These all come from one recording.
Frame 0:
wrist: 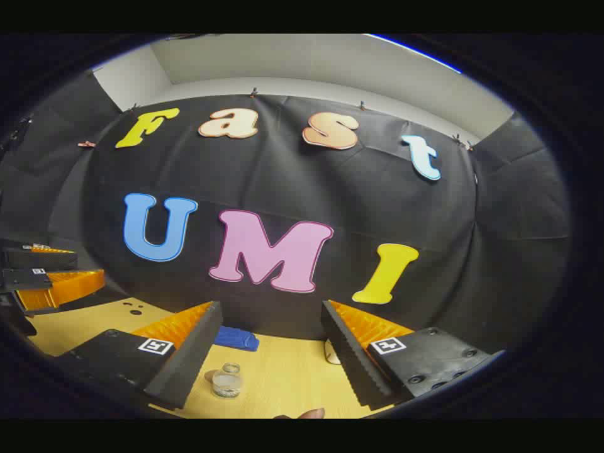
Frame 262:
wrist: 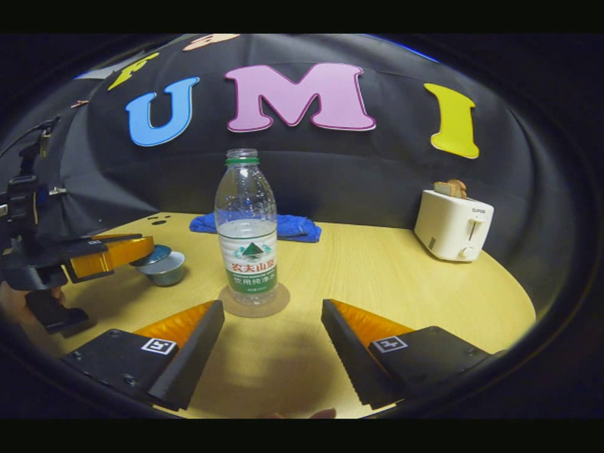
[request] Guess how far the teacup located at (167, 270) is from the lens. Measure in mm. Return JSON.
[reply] {"result_mm": 232}
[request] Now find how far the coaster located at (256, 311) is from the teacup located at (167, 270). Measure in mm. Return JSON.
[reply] {"result_mm": 144}
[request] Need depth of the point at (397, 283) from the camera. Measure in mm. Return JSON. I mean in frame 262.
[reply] {"result_mm": 293}
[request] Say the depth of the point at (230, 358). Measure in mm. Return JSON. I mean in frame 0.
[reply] {"result_mm": 517}
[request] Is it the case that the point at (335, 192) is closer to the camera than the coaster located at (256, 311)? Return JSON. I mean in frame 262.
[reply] {"result": false}
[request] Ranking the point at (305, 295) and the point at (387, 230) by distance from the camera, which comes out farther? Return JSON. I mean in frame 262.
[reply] {"result": "point at (387, 230)"}
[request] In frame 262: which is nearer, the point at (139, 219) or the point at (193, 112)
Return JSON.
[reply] {"result": "point at (193, 112)"}
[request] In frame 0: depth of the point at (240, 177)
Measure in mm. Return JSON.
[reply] {"result_mm": 692}
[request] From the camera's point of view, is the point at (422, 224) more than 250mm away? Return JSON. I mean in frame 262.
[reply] {"result": true}
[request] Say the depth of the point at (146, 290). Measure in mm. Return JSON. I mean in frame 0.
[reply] {"result_mm": 610}
